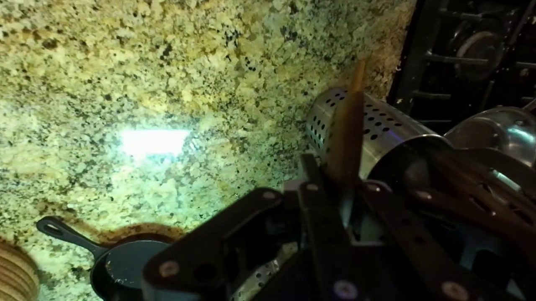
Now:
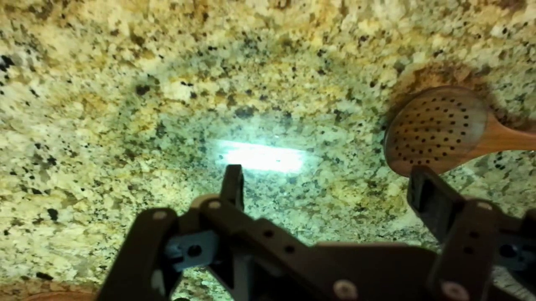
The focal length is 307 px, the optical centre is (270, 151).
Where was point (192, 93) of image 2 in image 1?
[3, 33]
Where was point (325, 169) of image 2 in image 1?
[128, 86]
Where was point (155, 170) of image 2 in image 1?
out of view
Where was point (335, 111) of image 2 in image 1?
[116, 38]
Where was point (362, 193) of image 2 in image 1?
[165, 103]
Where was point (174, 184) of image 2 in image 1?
[13, 112]
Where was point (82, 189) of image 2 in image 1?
out of view
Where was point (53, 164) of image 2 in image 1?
out of view
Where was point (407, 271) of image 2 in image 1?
on the gripper
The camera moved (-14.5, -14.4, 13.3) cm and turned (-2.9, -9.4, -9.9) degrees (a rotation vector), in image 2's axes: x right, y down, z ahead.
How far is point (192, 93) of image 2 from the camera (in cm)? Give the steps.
Match in image 1: (3, 33)
Lens distortion: small
With the camera's turn undone = (3, 33) rotated by (2.9, 9.4, 9.9) degrees = (98, -7)
Parallax in y = -7 − 93 = -100 px
Pixels from centre = -7 − 151 = -158 px
Depth = (focal length × move down − pixels from centre × move ahead) ÷ parallax = (307 × (-14.4) − (-158) × 13.3) ÷ (-100) = (-4420.8 − (-2101.4)) ÷ (-100) = -2319.4 ÷ (-100) = 23.2 cm
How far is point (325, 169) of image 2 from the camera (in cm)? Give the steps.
Match in image 1: (128, 86)
Lens distortion: small
With the camera's turn undone = (128, 86) rotated by (2.9, 9.4, 9.9) degrees = (197, 55)
Parallax in x = 197 − 325 = -128 px
Pixels from centre = 197 − 270 = -73 px
Depth = (focal length × move right − pixels from centre × move ahead) ÷ parallax = (307 × (-14.5) − (-73) × 13.3) ÷ (-128) = (-4451.5 − (-970.9)) ÷ (-128) = -3480.6 ÷ (-128) = 27.2 cm
